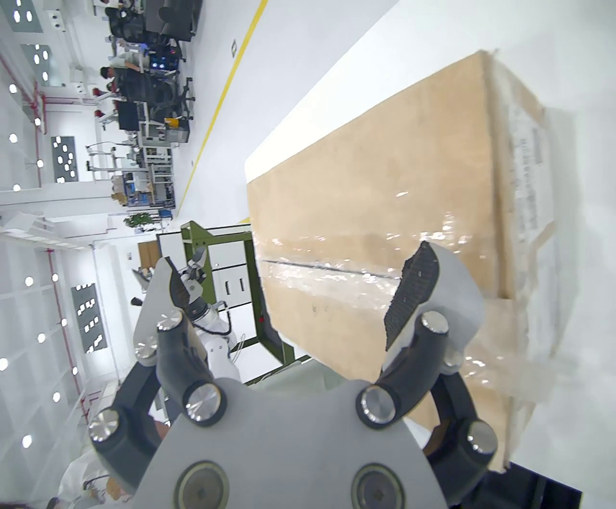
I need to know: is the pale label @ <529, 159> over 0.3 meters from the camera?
No
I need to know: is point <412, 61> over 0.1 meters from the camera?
Yes
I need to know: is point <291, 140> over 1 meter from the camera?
No
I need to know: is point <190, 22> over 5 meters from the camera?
No
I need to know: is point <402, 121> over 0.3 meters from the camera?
No
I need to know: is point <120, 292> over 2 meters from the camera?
Yes
